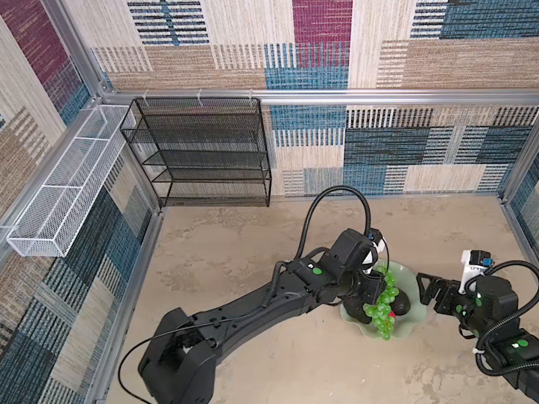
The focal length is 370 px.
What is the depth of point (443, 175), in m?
1.22
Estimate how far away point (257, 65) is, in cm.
91.8
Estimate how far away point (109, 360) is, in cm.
94.2
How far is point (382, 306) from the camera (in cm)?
78.5
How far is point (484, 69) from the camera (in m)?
0.94
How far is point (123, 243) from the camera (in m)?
1.07
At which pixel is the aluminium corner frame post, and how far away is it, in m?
(532, 157), 1.124 m
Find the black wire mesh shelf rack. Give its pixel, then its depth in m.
(195, 152), 1.123 m
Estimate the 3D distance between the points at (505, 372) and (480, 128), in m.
0.75
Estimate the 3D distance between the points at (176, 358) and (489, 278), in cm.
52.6
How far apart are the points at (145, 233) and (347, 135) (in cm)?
73.0
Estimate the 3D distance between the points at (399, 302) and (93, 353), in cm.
77.8
